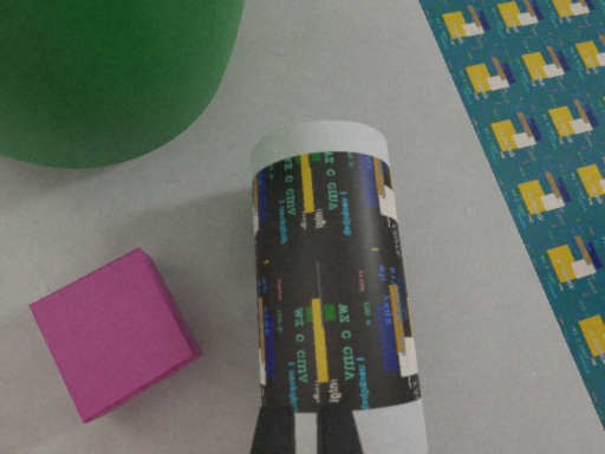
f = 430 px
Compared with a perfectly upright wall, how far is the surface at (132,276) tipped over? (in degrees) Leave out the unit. 90
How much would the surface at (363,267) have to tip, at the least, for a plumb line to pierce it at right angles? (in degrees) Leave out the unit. 13
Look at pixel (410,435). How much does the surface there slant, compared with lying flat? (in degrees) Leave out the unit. 37
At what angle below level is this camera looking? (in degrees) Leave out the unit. 73
